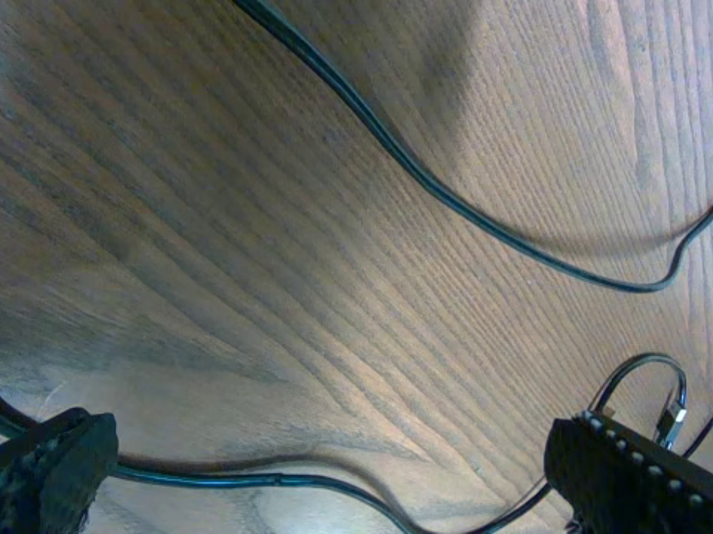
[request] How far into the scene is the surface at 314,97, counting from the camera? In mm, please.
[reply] 140 mm.
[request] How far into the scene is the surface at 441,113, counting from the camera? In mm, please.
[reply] 169 mm.
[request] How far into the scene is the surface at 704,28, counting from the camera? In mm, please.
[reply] 242 mm.
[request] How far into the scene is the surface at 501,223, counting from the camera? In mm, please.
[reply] 206 mm.
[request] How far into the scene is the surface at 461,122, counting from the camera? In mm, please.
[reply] 175 mm.
